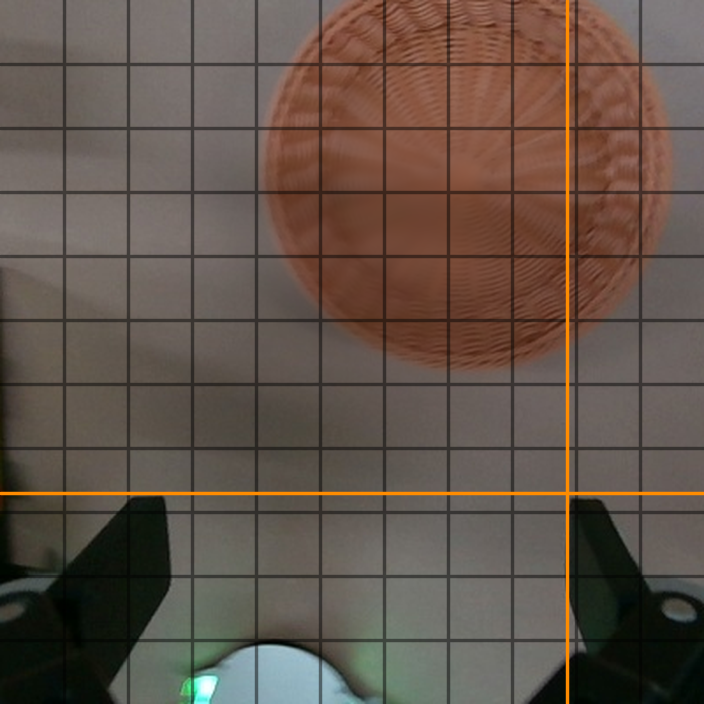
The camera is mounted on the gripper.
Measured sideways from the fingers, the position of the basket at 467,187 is 4.8 centimeters right.
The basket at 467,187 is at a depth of 53.7 centimeters.
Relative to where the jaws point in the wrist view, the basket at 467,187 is 7.0 centimeters up.
